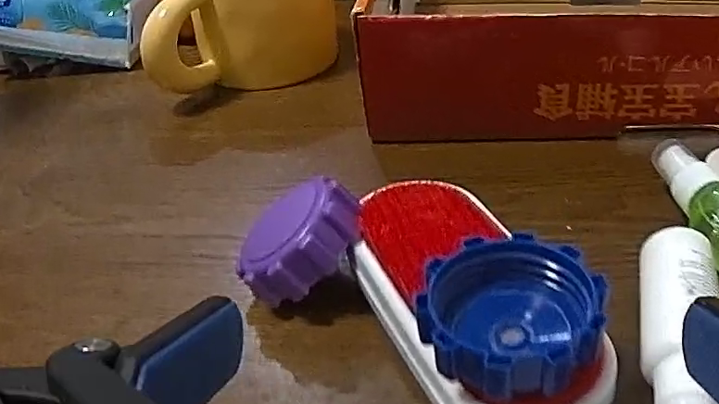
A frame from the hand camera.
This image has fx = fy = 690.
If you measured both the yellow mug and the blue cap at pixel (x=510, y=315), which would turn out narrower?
the blue cap

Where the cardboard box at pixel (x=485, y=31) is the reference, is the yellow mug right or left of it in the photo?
left

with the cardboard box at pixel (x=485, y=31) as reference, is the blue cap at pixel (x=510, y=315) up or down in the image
down

